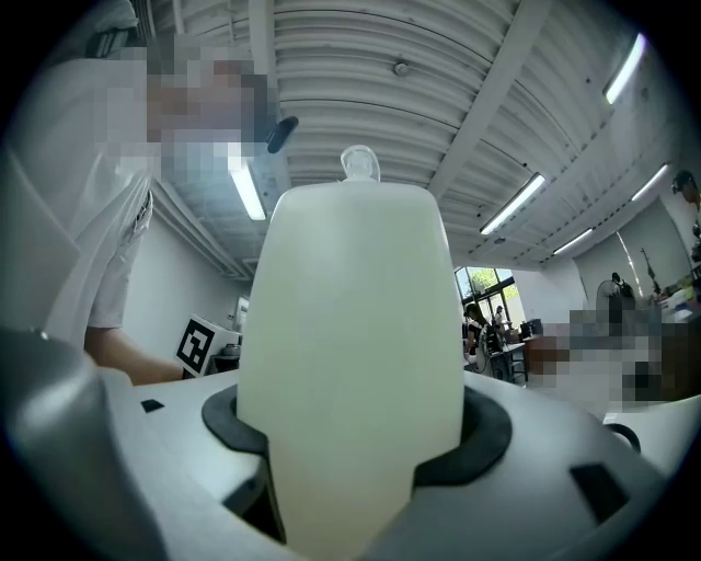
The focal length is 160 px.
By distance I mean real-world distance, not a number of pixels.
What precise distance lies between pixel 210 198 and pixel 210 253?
0.919 metres

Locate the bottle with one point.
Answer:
[352,352]

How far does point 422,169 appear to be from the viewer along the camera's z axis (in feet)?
5.051

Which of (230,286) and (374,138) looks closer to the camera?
(374,138)

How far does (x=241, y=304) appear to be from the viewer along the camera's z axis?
3.423m

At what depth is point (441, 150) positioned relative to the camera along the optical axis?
1.297m

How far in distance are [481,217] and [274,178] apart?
117.43 inches

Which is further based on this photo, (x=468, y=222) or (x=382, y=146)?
(x=468, y=222)

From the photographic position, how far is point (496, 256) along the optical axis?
3.370 meters

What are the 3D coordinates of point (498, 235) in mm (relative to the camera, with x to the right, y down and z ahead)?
(2842, -874, 2517)

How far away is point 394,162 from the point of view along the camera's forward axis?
4.876 feet

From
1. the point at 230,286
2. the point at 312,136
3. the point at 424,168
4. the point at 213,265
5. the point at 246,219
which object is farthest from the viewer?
the point at 230,286

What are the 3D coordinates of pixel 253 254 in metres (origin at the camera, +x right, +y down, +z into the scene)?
(-1.836, -0.477, 2.819)

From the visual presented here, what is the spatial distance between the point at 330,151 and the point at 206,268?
267.0cm

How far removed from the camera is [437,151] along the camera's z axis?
1.329 metres

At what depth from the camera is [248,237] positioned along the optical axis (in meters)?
2.417

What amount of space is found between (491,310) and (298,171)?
870.7 centimetres

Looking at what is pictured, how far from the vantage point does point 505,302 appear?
544.9 centimetres
